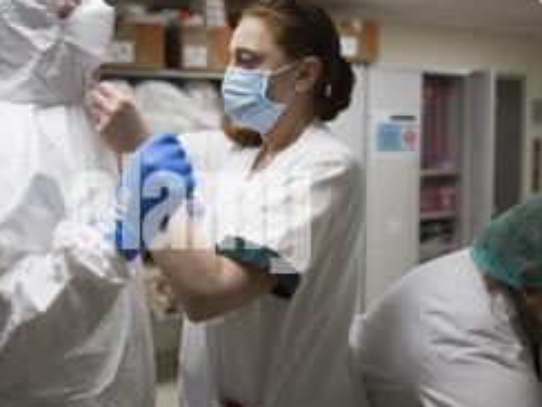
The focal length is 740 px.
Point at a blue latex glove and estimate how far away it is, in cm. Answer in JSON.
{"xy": [149, 192], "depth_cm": 103.0}
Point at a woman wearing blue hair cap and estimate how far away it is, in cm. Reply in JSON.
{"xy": [503, 354], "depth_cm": 120.6}
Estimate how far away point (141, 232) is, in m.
1.044
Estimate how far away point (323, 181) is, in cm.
122.8
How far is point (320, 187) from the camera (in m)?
1.223
